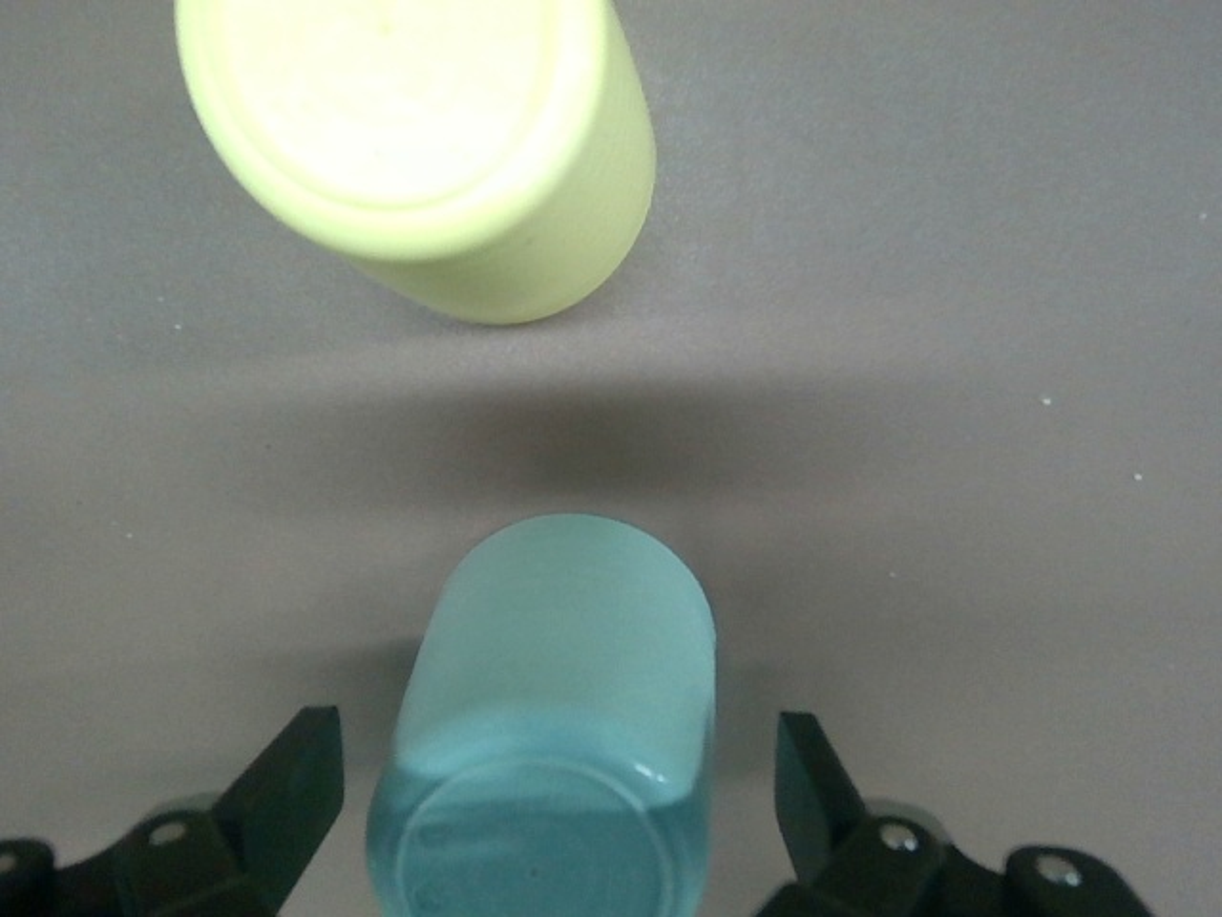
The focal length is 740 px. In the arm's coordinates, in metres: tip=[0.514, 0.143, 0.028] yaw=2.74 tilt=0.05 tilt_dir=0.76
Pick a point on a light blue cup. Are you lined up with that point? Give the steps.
Light blue cup: at (545, 784)
Going straight down, the gripper lands at: (567, 730)
Gap right in the picture ≈ 0.001 m
Gap up in the picture ≈ 0.019 m (measured parallel to the ground, though from here the point appears below the landing spot)
Picture right, in the arm's axes = (cos(yaw), sin(yaw)) = (cos(2.74), sin(2.74)) = (-0.920, 0.391)
Picture up, in the arm's axes = (-sin(yaw), cos(yaw)) = (-0.391, -0.920)
Move = gap right × picture right + gap up × picture up = 0.001 × (-0.920, 0.391) + 0.019 × (-0.391, -0.920) = (-0.008, -0.017) m
Target = tip + move = (0.514, 0.143) + (-0.008, -0.017) = (0.506, 0.126) m
Length of the move = √((-0.008)² + (-0.017)²) = 0.019 m
Lined up (within 0.02 m)? 0.019 < 0.02, so yes
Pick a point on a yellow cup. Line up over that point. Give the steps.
Yellow cup: at (461, 144)
Going straight down, the gripper lands at: (567, 730)
Gap right in the picture ≈ -0.007 m
Gap up in the picture ≈ 0.111 m
Picture right, in the arm's axes = (cos(yaw), sin(yaw)) = (cos(2.74), sin(2.74)) = (-0.920, 0.391)
Picture up, in the arm's axes = (-sin(yaw), cos(yaw)) = (-0.391, -0.920)
Move = gap right × picture right + gap up × picture up = -0.007 × (-0.920, 0.391) + 0.111 × (-0.391, -0.920) = (-0.037, -0.105) m
Target = tip + move = (0.514, 0.143) + (-0.037, -0.105) = (0.477, 0.038) m
Length of the move = √((-0.037)² + (-0.105)²) = 0.111 m
Lined up before the move (within 0.02 m)? 0.111 ≥ 0.02, so no
